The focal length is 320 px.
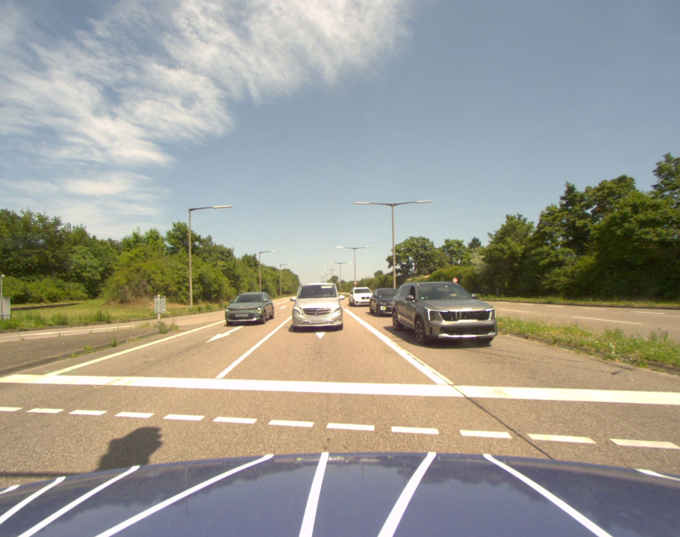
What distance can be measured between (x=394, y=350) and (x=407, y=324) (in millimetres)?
1496

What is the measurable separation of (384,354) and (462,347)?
228 centimetres

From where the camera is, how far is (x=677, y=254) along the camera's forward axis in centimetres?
2148

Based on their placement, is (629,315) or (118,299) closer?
(629,315)

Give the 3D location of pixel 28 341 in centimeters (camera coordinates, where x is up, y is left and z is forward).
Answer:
(-282, 1209, 1146)

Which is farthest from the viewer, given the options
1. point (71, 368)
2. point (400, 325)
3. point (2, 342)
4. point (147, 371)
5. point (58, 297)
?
point (58, 297)

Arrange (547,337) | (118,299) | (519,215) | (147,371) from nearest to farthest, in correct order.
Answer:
(147,371), (547,337), (118,299), (519,215)

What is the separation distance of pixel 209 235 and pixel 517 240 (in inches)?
1403

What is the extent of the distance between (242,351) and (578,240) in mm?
33869

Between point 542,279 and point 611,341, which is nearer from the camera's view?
point 611,341

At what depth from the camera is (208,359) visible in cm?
774

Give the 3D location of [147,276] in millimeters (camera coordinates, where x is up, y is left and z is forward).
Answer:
(-860, 19393, 30770)

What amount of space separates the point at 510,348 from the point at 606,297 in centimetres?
2299

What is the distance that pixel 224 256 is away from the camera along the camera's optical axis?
4828 centimetres

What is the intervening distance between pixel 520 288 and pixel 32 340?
123ft

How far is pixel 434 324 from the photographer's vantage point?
7.83 meters

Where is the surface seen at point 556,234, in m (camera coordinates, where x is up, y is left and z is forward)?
(3.05, -20.29, 31.14)

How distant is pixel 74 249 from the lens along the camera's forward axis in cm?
4939

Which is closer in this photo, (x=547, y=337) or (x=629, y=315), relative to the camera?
(x=547, y=337)

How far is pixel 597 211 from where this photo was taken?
32.0 m

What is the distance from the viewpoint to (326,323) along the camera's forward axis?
38.0 ft

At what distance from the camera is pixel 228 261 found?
50398 millimetres

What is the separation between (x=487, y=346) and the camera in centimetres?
826
